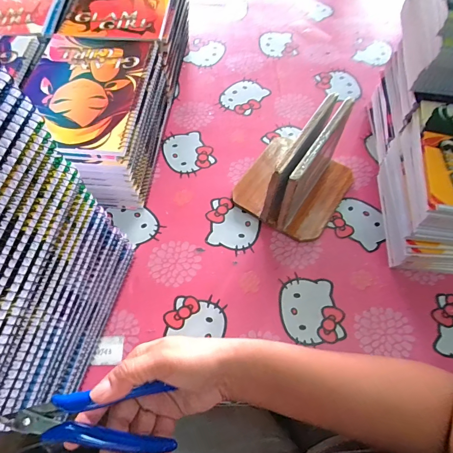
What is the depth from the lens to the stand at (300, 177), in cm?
43.4
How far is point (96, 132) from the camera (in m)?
0.411
